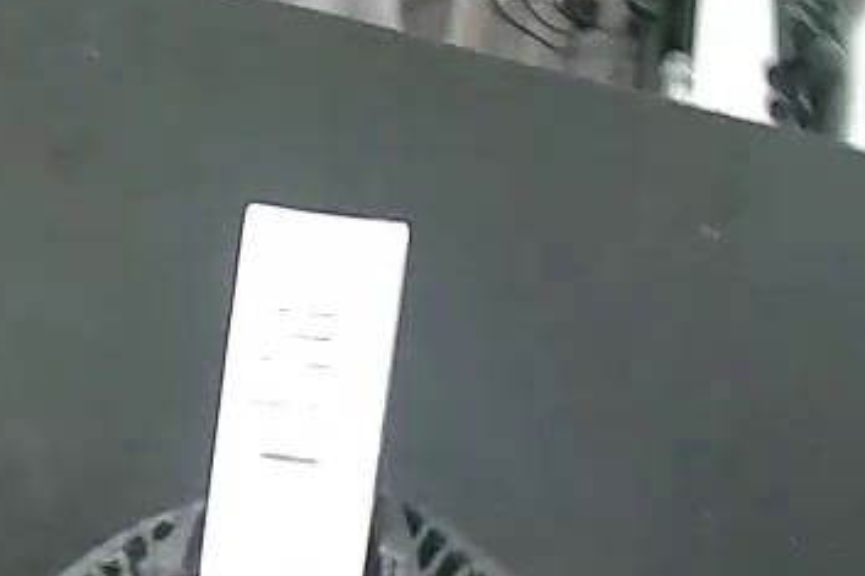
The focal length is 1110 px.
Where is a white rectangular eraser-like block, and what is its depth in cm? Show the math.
Pixel: (312, 363)
Edges: (207, 510), (368, 530)
Size in pixels = sqrt((368 - 207)^2 + (530 - 510)^2) = 162 px
True size ≈ 1.7 cm
Distance from the camera = focal length * true size / size in pixels = 1110 * 1.7 / 162 = 11.6 cm
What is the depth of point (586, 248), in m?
0.383
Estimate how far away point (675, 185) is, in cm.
39.4
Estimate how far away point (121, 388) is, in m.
0.353
